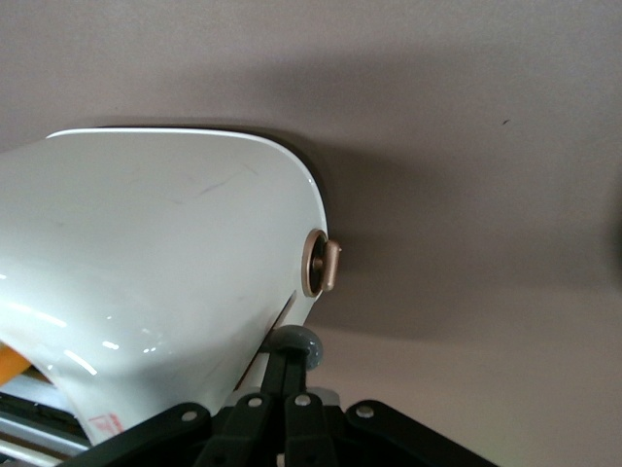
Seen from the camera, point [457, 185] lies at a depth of 8.4 inches.
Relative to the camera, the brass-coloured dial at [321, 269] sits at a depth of 8.5 inches.
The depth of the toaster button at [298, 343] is 6.0 inches.
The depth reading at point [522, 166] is 7.8 inches.
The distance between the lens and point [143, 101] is 9.8 inches.
